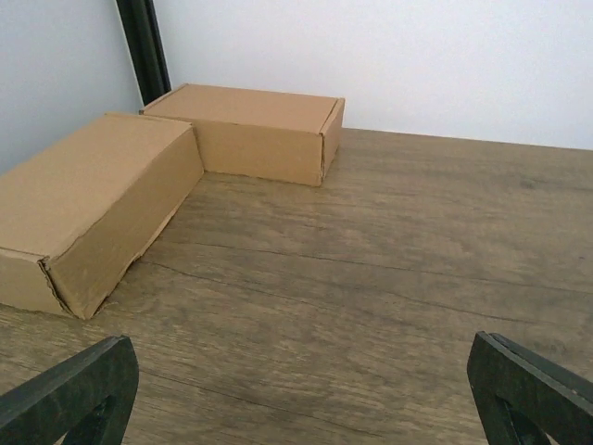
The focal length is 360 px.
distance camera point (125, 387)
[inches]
3.6 in
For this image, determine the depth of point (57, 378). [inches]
2.7 in
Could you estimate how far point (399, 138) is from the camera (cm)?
42.4 cm
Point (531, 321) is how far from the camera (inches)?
8.8 in
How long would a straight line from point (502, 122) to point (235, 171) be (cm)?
32.3 cm
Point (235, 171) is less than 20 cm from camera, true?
No
